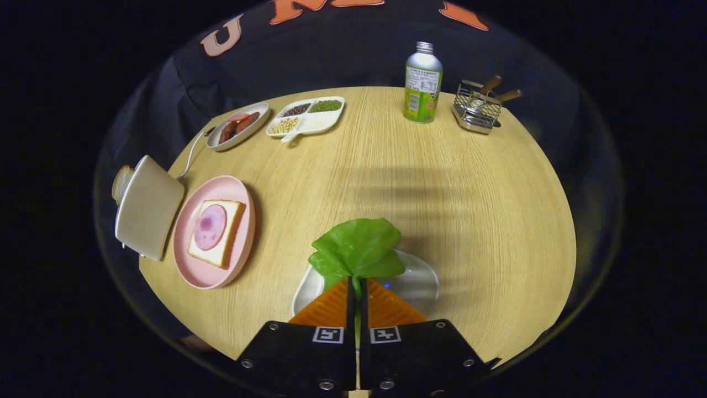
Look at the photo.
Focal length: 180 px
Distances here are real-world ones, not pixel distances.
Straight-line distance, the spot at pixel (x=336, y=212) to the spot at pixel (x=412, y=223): 0.094 m.
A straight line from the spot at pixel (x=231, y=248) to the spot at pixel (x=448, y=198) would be 0.301 m long.
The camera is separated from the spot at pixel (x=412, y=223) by 0.207 m.
